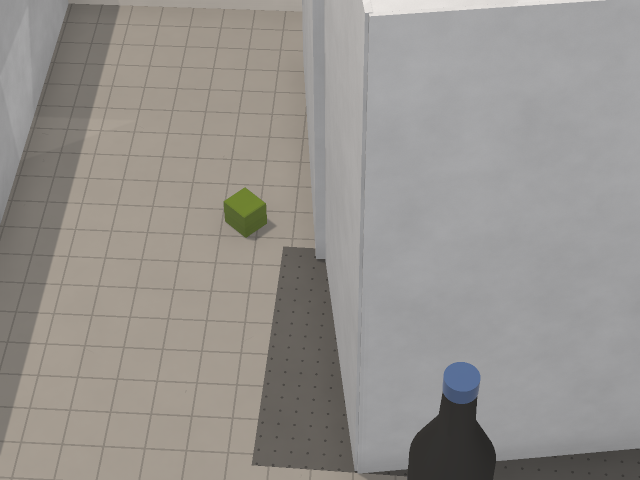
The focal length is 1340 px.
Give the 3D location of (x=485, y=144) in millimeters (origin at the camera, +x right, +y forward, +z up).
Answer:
(129, 1045, 75)

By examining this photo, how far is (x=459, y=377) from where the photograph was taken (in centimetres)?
108.4

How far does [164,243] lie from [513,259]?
22.29 inches

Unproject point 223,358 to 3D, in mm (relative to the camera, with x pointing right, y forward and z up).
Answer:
(-107, 1477, -131)

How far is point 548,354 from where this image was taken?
1.256 m

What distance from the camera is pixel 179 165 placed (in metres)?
1.684

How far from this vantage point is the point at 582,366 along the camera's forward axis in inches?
50.24

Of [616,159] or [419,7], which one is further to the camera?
[616,159]

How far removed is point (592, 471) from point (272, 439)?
333mm

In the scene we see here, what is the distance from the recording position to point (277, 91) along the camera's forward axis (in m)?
1.778

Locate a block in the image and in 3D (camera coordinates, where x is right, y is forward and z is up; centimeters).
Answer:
(245, 212), at (-8.8, 157.6, 3.2)

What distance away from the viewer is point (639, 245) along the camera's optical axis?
1.154 meters

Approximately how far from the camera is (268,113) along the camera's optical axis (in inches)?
68.83

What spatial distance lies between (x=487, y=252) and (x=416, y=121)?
17.2 centimetres

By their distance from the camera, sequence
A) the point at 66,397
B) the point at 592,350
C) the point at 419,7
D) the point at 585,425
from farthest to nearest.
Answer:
the point at 66,397 → the point at 585,425 → the point at 592,350 → the point at 419,7

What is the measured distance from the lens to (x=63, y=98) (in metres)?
1.771

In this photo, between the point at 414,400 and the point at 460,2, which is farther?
the point at 414,400

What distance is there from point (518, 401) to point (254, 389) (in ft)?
0.984
